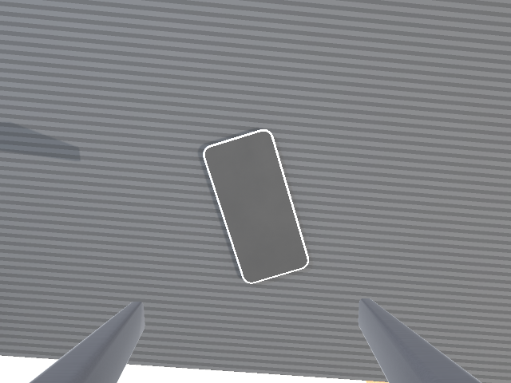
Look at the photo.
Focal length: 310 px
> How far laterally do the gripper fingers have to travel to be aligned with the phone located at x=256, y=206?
Estimate: 0.2 inches right.
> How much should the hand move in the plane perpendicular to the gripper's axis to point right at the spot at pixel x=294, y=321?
Approximately 1.9 inches right and 5.3 inches down.
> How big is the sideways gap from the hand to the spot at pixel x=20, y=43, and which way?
Probably 8.9 inches left.
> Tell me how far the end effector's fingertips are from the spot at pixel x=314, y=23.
Distance is 11.5 inches.
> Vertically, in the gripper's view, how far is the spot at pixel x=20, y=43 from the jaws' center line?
Moving 6.3 inches up aligns it.
